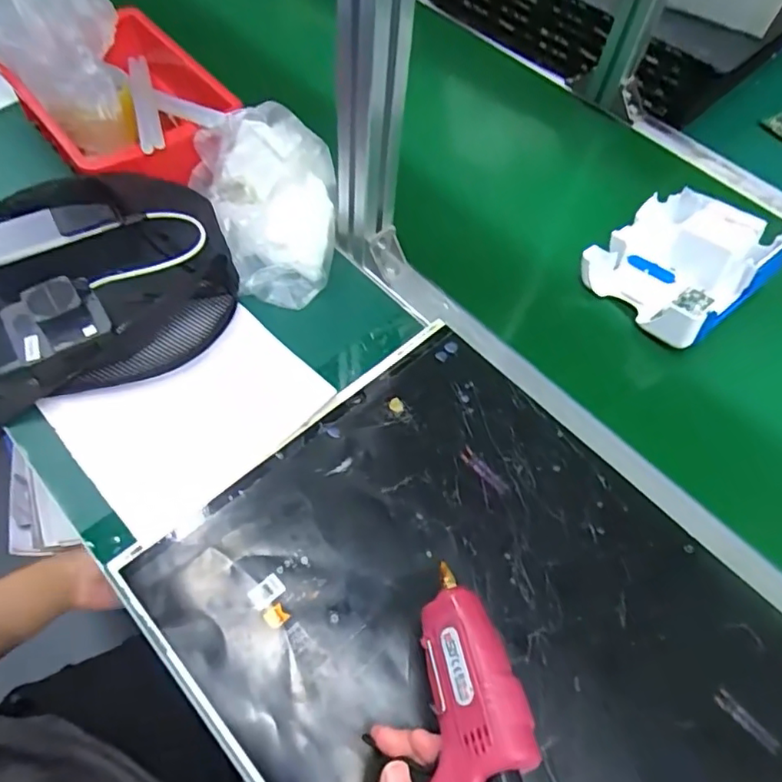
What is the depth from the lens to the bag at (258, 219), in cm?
57.0
